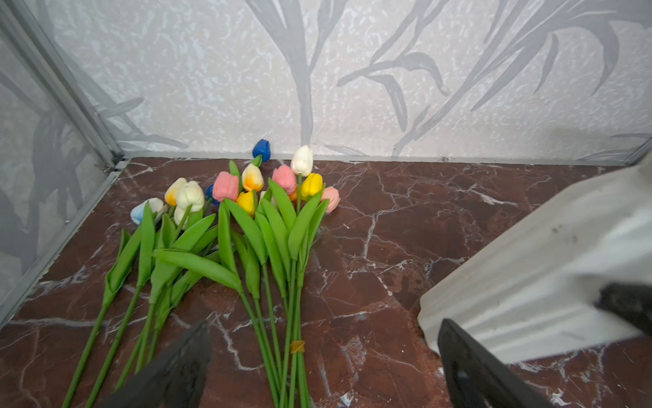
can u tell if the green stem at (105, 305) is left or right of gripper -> left
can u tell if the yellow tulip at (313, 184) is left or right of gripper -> left
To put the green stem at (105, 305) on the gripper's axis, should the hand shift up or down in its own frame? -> down
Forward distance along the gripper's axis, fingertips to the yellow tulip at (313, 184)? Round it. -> 0.26 m
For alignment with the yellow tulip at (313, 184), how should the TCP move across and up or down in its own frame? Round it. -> 0.01 m left / 0.04 m down
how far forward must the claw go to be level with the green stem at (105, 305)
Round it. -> 0.13 m
